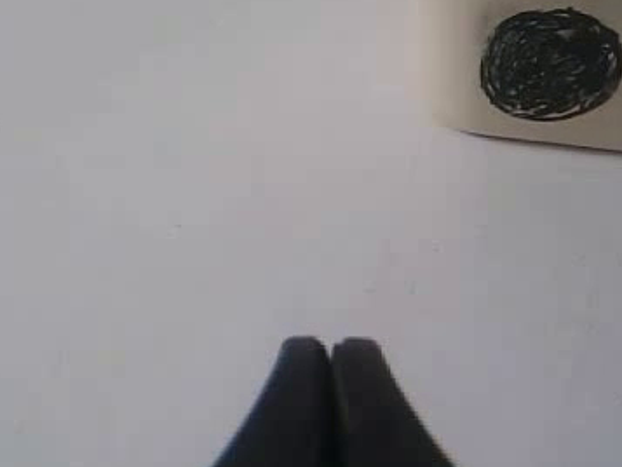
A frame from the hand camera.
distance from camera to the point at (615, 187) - 425mm
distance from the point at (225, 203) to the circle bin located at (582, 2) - 193mm
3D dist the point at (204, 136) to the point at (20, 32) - 200mm
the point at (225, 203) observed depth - 425mm
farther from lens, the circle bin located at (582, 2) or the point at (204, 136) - The point at (204, 136)
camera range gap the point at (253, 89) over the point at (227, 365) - 168mm
